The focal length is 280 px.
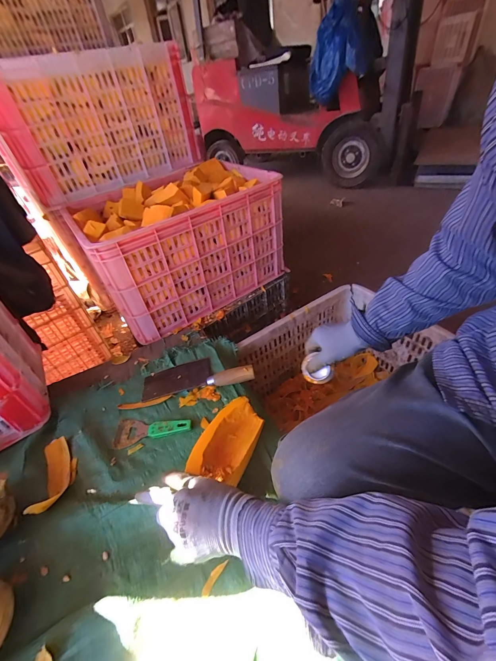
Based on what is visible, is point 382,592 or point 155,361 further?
point 155,361

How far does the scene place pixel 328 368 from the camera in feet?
1.848

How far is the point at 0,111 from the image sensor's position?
0.613m

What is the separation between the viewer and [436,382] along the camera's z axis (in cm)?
36.5

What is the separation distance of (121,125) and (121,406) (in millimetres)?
744

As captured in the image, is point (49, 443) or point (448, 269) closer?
point (448, 269)

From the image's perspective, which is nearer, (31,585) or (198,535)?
(198,535)

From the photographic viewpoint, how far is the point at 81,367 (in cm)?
101.5

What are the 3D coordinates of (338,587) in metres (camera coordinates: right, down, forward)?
(0.068, 0.191, 0.210)

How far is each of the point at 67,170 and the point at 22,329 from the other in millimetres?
425

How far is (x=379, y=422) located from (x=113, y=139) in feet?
3.035

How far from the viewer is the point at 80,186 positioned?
775mm

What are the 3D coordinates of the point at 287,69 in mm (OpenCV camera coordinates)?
(294, -1964, 2126)

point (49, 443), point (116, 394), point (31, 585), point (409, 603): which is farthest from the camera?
point (116, 394)

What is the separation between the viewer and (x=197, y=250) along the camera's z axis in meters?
0.680

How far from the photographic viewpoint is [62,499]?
0.454 meters

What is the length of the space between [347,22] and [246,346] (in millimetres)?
2163

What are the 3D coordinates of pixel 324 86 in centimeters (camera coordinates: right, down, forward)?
(51.6, -164.2, 189.9)

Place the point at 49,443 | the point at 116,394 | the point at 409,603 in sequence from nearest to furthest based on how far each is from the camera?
1. the point at 409,603
2. the point at 49,443
3. the point at 116,394

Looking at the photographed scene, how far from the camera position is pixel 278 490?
1.091 ft

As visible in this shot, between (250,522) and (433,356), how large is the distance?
12.78 inches

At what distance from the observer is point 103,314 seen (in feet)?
4.391

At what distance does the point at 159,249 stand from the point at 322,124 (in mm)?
2092
